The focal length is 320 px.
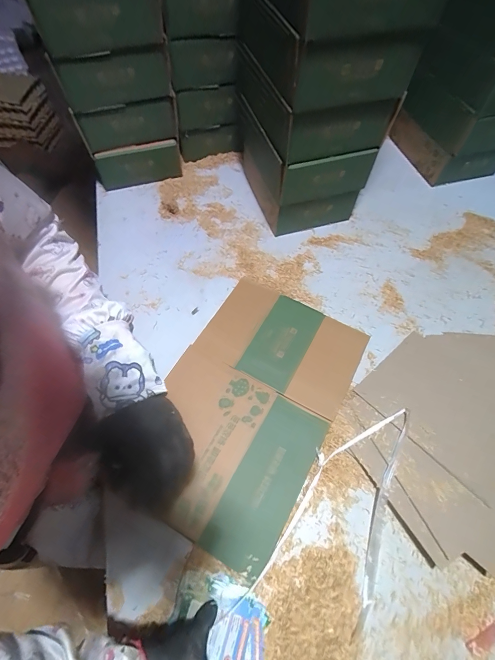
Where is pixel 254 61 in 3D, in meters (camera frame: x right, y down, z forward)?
(0.013, -0.485, 0.584)

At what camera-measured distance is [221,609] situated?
407 millimetres

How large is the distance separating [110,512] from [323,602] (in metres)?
0.31

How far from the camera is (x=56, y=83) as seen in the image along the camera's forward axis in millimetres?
606

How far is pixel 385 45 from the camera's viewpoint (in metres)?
0.48

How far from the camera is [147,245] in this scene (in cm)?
72.1

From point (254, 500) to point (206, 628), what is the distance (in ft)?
0.49

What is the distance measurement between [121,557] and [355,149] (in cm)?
77.3

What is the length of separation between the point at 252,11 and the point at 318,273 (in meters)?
0.46

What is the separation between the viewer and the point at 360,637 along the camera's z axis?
1.321 ft

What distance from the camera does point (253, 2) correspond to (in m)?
0.53

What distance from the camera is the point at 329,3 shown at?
0.51 metres

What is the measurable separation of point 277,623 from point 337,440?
0.807 ft

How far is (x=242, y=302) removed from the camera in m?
0.64

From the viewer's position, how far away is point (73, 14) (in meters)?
0.53

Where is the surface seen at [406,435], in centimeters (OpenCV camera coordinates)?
(25.2, 16.7, 51.1)

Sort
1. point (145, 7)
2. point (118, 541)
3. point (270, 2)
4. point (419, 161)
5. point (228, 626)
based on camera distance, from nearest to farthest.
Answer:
1. point (228, 626)
2. point (118, 541)
3. point (270, 2)
4. point (145, 7)
5. point (419, 161)

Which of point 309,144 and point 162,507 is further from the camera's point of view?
point 309,144

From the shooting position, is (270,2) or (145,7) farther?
(145,7)

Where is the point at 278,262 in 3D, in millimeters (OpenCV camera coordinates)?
(67, -146, 699)

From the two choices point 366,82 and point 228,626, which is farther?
point 366,82

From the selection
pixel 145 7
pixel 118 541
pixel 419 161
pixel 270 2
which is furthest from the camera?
pixel 419 161

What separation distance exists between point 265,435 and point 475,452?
322mm
